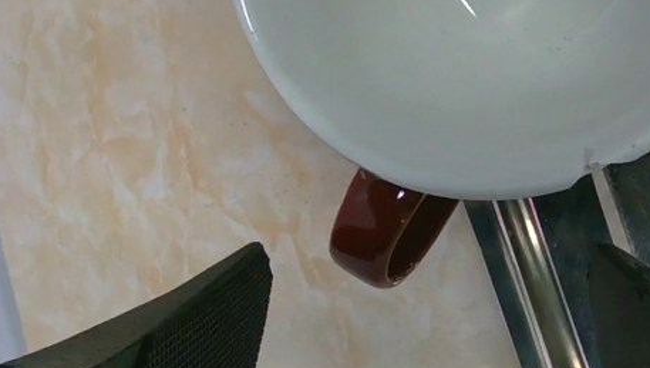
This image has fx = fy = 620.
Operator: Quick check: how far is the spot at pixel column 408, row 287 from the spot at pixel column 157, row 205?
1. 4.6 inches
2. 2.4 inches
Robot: 1. 4.6 inches
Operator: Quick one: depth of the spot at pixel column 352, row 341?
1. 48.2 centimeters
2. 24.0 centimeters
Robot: 2. 24.0 centimeters
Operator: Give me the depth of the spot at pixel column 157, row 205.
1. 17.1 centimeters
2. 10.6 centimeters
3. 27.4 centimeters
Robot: 3. 27.4 centimeters
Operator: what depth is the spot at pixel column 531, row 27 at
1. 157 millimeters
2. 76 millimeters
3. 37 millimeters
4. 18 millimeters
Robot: 1. 157 millimeters
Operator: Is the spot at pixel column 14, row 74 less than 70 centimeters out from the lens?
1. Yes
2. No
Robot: 1. Yes
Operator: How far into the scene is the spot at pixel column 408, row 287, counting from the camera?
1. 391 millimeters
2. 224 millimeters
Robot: 2. 224 millimeters
